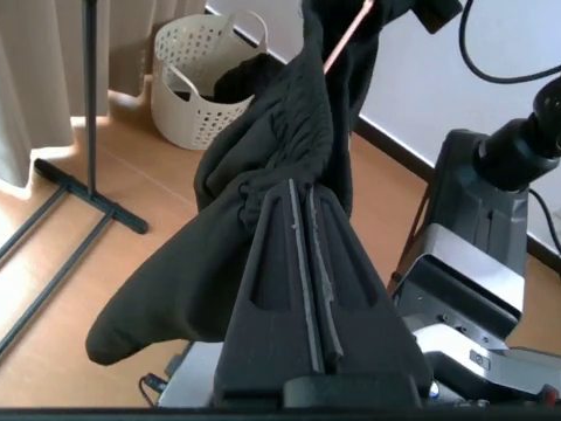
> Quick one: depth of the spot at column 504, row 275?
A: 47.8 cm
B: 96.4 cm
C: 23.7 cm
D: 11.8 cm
A
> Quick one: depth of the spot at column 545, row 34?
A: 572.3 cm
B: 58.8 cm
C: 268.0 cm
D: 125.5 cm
D
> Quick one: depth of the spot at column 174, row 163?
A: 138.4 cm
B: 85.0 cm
A
